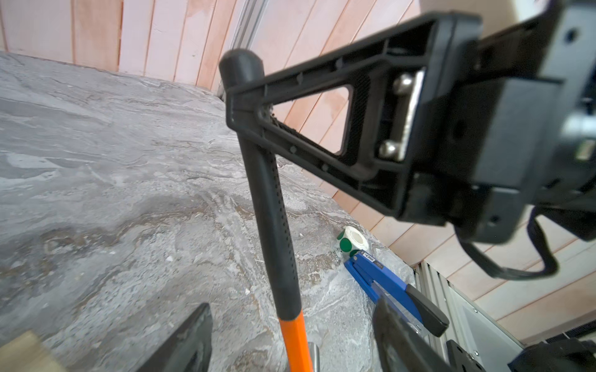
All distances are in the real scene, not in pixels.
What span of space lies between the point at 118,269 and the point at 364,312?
0.293m

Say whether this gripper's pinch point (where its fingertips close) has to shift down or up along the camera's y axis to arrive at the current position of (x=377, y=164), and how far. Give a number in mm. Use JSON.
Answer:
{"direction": "up", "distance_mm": 60}

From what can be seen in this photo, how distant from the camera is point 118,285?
17.0 cm

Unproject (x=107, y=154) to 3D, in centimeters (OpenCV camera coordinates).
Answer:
(-22.3, -4.0, 25.1)

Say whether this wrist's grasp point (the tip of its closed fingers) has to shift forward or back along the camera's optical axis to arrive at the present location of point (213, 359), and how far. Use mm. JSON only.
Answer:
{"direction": "forward", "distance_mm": 74}

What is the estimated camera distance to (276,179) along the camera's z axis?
10.6cm

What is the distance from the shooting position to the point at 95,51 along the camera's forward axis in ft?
1.185

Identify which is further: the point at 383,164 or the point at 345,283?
the point at 345,283

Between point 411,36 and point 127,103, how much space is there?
0.419m

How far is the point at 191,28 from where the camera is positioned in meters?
0.455

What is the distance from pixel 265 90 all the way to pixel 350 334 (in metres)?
0.280

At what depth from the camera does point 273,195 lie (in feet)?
0.347

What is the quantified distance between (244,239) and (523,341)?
0.701 meters

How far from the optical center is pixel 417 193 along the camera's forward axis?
0.245ft

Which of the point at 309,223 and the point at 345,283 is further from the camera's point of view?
the point at 309,223

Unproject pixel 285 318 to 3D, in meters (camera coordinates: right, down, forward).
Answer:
(-0.005, 0.072, 0.126)

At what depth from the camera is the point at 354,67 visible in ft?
0.235

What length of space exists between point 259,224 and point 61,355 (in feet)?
0.498

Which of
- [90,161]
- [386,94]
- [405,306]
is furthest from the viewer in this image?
[405,306]

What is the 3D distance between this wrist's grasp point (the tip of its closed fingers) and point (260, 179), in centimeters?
5.8

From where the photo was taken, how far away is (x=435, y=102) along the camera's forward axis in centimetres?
6.9

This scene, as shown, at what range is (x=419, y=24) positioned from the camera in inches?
2.52

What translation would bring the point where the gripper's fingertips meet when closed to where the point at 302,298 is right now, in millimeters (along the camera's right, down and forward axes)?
(12, 75, 162)

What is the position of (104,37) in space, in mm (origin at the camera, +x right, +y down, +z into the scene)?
(-326, -250, 362)

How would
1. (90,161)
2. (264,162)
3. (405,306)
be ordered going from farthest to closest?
(405,306)
(90,161)
(264,162)

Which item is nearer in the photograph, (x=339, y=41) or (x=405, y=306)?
(x=405, y=306)

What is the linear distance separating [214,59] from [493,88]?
621mm
